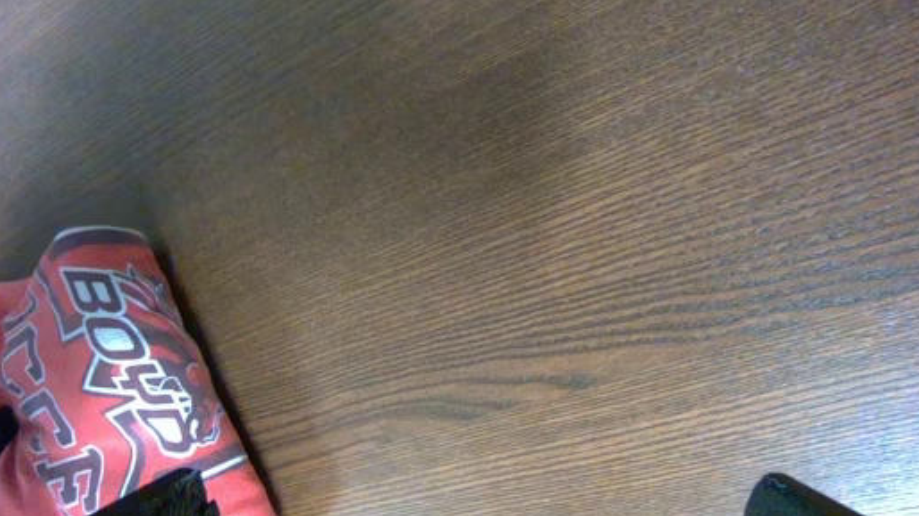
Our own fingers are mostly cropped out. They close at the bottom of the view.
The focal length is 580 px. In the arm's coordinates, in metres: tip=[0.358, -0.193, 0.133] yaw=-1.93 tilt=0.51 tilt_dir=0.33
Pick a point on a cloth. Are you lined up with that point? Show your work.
Cloth: at (63, 345)
Spot straight below the gripper: (599, 365)
Error right in the image ~ -0.248 m
Error up in the image ~ -0.001 m
Image right, in the arm's axes = (cos(yaw), sin(yaw)) = (cos(-1.93), sin(-1.93)) = (-0.352, -0.936)
Image up, in the arm's axes = (-sin(yaw), cos(yaw)) = (0.936, -0.352)
Move = error right * image right + error up * image up = -0.248 * (-0.352, -0.936) + (-0.001) * (0.936, -0.352) = (0.086, 0.232) m
Goal = tip + move = (0.358, -0.193) + (0.086, 0.232) = (0.444, 0.039) m
Distance to move = sqrt(0.086**2 + 0.232**2) = 0.247 m
Lined up (within 0.02 m)? 0.247 >= 0.02, so no
